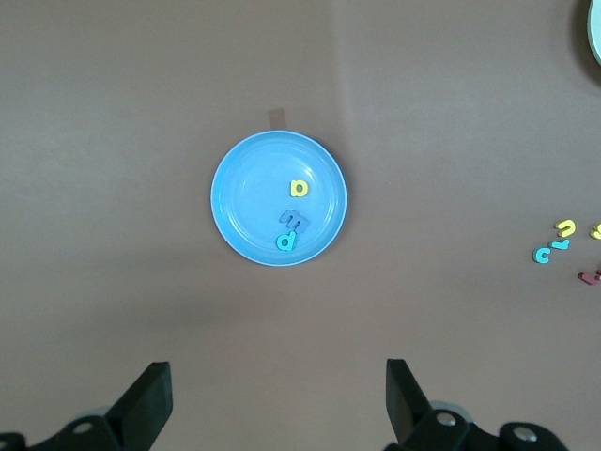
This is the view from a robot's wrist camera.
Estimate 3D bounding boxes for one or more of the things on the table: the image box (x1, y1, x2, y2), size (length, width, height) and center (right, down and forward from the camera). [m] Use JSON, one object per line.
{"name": "blue plate", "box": [210, 131, 347, 266], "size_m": [0.192, 0.192, 0.020], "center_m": [-0.031, -0.038, 0.543]}

